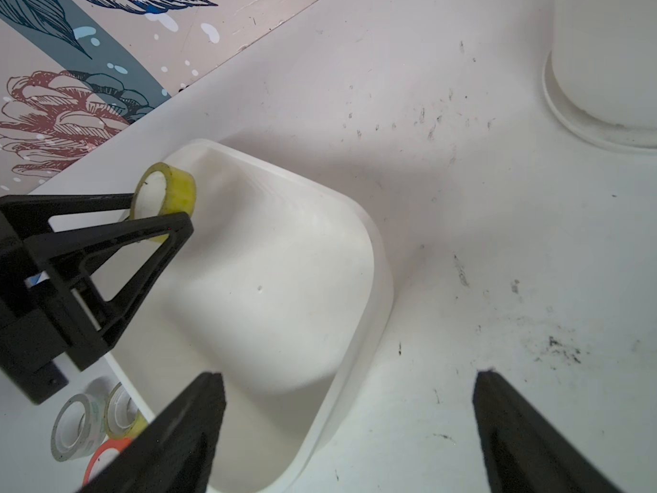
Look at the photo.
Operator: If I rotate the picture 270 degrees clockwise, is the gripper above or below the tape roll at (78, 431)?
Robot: Above.
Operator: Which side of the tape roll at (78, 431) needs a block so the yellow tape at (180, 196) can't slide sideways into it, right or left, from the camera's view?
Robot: Right.
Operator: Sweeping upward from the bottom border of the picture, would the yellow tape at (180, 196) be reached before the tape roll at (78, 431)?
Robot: No.
